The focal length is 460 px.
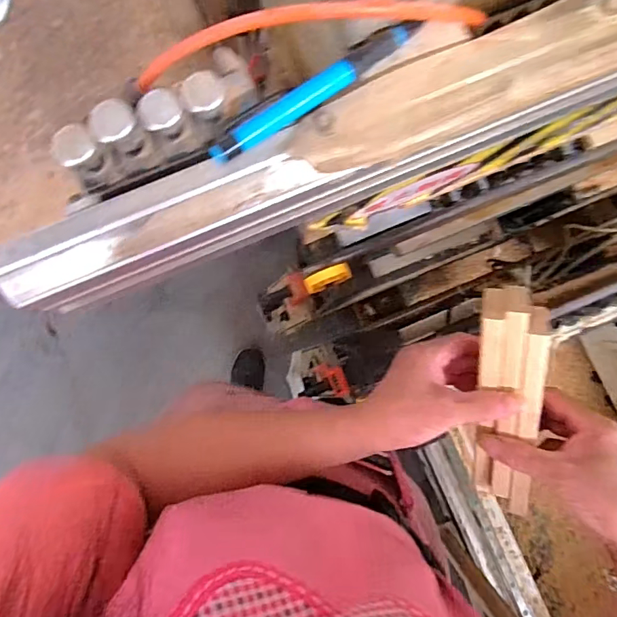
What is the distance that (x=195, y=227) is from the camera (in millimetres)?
231

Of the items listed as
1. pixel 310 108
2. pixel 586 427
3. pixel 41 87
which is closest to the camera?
pixel 310 108

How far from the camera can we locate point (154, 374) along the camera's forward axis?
1.426 meters

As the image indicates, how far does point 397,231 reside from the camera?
0.476 meters

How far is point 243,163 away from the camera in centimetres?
22.0

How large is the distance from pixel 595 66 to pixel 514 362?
0.203m

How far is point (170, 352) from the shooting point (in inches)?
56.02

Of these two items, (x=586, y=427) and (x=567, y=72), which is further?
(x=586, y=427)

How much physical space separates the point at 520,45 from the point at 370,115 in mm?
84

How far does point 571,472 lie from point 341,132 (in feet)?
0.980

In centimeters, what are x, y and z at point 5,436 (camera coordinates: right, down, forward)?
(-90.2, 37.0, 135.0)

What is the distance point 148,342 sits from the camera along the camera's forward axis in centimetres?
141.5

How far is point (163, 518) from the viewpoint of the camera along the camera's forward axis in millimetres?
259

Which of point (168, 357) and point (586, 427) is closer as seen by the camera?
point (586, 427)

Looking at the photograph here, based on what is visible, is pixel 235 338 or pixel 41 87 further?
pixel 235 338

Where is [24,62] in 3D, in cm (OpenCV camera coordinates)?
(-53.6, -46.4, 78.9)

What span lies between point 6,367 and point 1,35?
37.56 inches

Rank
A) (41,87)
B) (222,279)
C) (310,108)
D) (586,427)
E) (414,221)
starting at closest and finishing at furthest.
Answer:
1. (310,108)
2. (586,427)
3. (414,221)
4. (41,87)
5. (222,279)

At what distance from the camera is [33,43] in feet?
2.589

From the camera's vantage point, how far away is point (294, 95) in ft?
0.705

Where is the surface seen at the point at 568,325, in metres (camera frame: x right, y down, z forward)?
(0.314, 0.016, 0.585)

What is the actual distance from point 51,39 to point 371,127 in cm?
87.8

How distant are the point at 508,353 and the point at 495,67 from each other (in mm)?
204
